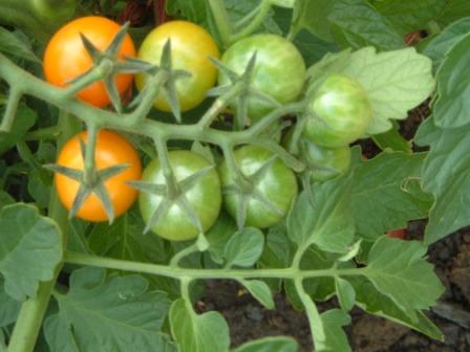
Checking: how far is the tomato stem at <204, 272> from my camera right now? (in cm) 38.0 cm
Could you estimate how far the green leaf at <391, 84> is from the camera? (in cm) 38.9 cm
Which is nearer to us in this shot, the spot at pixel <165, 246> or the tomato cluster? The tomato cluster
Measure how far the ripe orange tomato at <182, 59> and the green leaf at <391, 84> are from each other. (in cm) 7.5 cm
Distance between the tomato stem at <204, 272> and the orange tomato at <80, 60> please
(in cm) 8.3 cm
